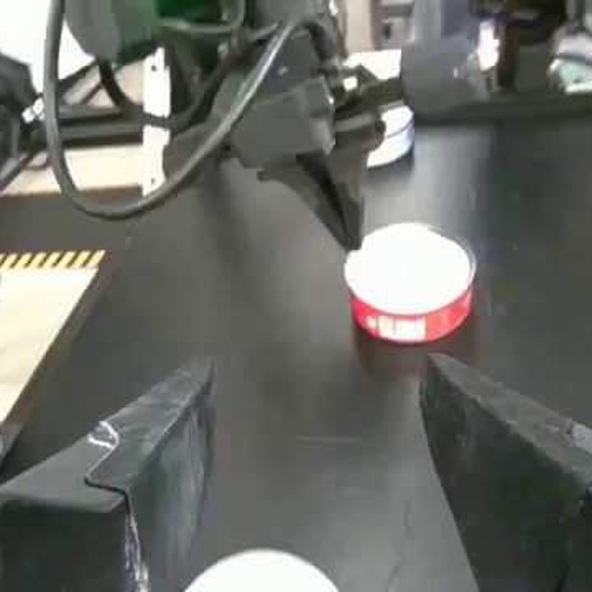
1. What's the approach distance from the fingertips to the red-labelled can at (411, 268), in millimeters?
Estimated 243 mm.
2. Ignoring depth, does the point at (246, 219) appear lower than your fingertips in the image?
No.
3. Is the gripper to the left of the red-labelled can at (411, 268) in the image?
yes
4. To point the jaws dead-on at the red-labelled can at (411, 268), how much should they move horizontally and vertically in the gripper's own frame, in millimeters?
Move the gripper 76 mm to the right and 55 mm down.
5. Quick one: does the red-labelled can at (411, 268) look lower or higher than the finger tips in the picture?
The red-labelled can at (411, 268) is higher in the picture.
